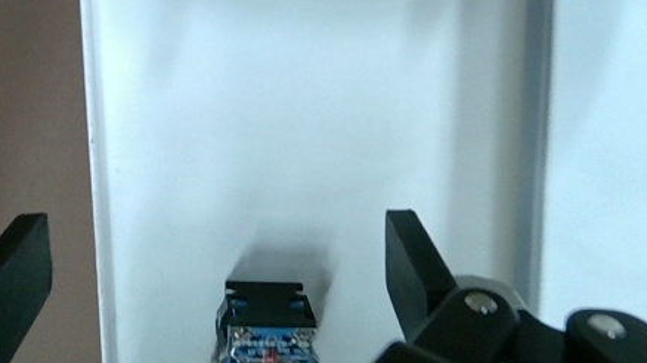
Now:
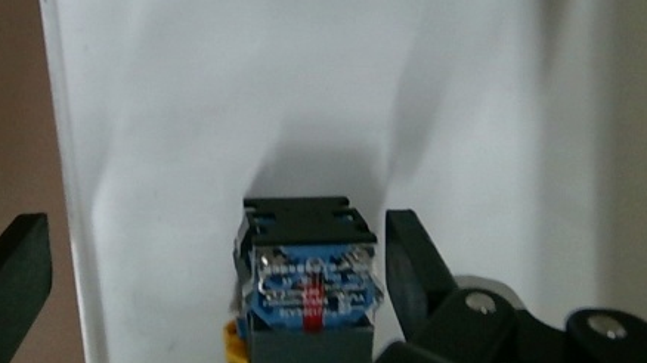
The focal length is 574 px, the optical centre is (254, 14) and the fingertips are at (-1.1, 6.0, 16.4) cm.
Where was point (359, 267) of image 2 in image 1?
[303, 344]
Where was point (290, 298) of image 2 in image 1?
out of view
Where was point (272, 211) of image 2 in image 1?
[245, 295]
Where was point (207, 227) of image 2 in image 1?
[198, 300]
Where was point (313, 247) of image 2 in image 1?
[271, 328]
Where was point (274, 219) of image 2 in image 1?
[246, 301]
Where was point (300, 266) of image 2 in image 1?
[261, 341]
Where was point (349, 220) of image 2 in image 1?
[300, 306]
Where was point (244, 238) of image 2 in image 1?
[223, 315]
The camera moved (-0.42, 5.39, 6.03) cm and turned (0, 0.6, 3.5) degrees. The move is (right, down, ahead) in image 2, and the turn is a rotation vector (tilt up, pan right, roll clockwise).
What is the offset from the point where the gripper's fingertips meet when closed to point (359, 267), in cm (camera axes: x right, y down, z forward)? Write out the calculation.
Same point in image 1: (303, 344)
Lens distortion: small
With the camera's turn undone = (303, 344) rotated by (0, -0.6, -3.5) degrees = (317, 340)
Disparity in y = 340 − 267 = 73 px
Pixels from centre = 340 − 14 = 326 px
Depth = (focal length × move down − pixels from centre × move ahead) / disparity = (574 × 5.39 − 326 × 6.03) / 73 = (3093.86 − 1965.78) / 73 = 1128.08 / 73 = 15.5 cm
Right of the camera = (x − centre x) × depth / focal length = (359 − 254) × 15.5 / 574 = 2.8 cm
Down from the camera = (y − centre y) × depth / focal length = (267 − 14) × 15.5 / 574 = 6.8 cm
Offset = (right, down, depth) − fingertips = (2.8, 6.8, 15.5) − (-1.1, 6.0, 16.4) = (3.9, 0.8, -0.9) cm
Would closing now pinch that exact spot? maybe
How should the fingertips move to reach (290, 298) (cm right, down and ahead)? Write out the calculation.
Same point in image 1: out of view, so can't triangulate
Estimated depth ≈ 14.4 cm
Right of the camera = (x − centre x) × depth / focal length = (290 − 254) × 14.4 / 574 = 0.9 cm
Down from the camera = (y − centre y) × depth / focal length = (298 − 14) × 14.4 / 574 = 7.1 cm
Offset = (right, down, depth) − fingertips = (0.9, 7.1, 14.4) − (-1.1, 6.0, 16.4) = (2.0, 1.1, -2.0) cm
Would closing now pinch that exact spot? maybe
